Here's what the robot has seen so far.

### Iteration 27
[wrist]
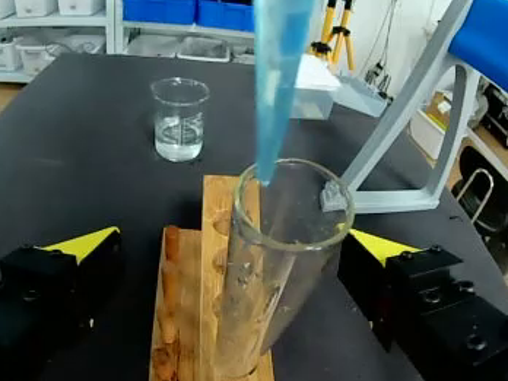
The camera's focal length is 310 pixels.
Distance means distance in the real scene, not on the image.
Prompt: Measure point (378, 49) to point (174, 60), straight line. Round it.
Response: 7 ft


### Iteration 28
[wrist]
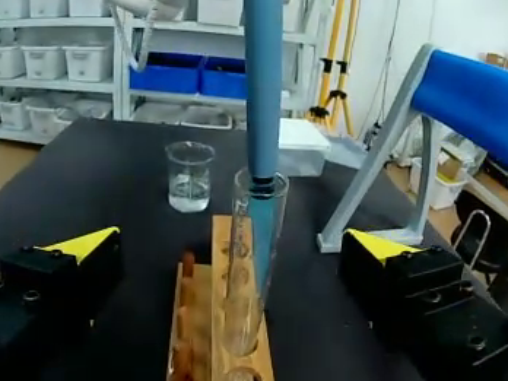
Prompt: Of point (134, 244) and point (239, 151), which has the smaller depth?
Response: Point (134, 244)

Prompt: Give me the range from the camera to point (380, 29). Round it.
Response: 7 ft

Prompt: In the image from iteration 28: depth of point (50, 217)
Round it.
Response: 1 ft


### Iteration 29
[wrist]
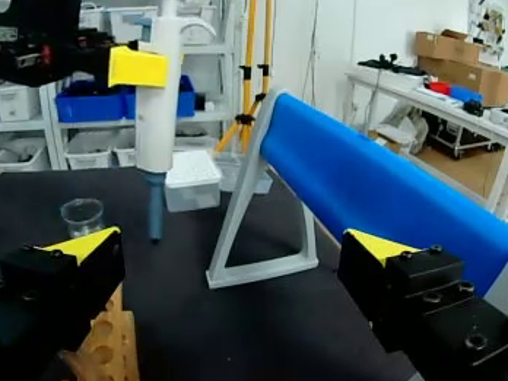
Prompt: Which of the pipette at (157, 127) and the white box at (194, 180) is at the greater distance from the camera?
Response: The white box

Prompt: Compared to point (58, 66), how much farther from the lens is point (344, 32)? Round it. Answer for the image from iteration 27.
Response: 4 ft

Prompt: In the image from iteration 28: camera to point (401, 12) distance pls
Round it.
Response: 7 ft

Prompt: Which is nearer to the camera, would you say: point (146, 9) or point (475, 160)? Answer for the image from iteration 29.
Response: Point (146, 9)

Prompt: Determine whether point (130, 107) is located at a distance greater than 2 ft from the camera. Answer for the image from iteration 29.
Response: Yes

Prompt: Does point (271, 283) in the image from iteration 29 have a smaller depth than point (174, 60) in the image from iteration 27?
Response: Yes

